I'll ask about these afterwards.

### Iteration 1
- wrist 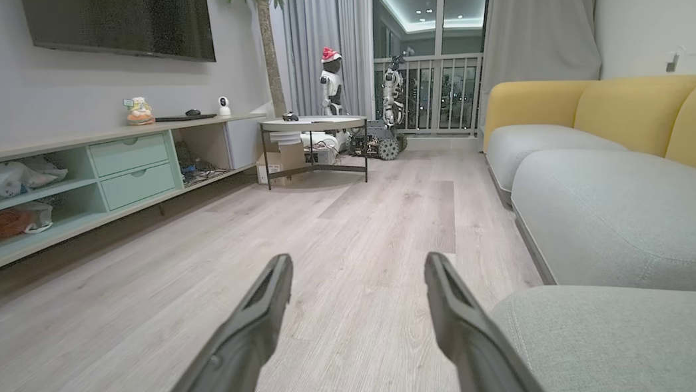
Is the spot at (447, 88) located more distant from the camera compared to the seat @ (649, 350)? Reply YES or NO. YES

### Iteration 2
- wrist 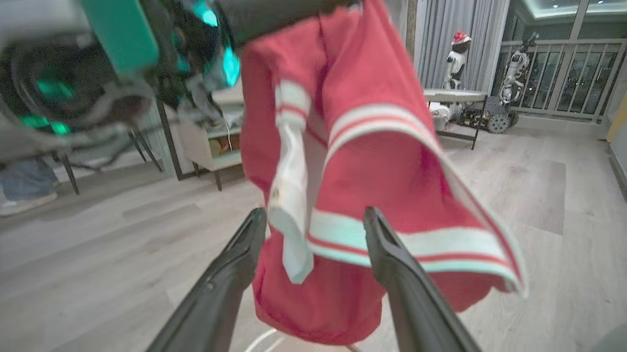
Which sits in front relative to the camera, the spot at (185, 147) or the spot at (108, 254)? spot at (108, 254)

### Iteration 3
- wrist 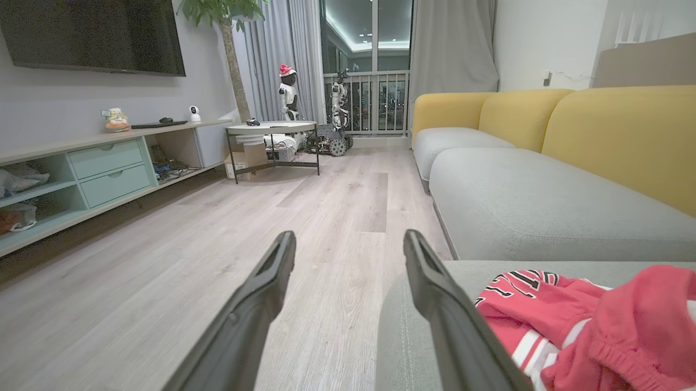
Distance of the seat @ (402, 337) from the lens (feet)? 1.2
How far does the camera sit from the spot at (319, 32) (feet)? 11.6
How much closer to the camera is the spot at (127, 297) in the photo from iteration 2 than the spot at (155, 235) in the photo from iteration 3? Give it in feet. 2.3
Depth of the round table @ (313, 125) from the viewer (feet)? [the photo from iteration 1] 7.6
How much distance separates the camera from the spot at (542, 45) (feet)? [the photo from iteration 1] 10.2
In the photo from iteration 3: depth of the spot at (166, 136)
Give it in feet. 7.0
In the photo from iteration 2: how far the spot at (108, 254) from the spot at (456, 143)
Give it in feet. 8.6
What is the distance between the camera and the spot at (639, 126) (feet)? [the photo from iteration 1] 5.1
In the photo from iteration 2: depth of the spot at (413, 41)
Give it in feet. 8.7
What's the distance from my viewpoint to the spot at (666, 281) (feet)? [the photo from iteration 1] 1.8
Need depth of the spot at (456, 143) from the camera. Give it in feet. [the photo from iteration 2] 7.6
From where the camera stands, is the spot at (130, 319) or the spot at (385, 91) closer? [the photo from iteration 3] spot at (130, 319)
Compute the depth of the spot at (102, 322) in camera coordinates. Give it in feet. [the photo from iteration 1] 3.4
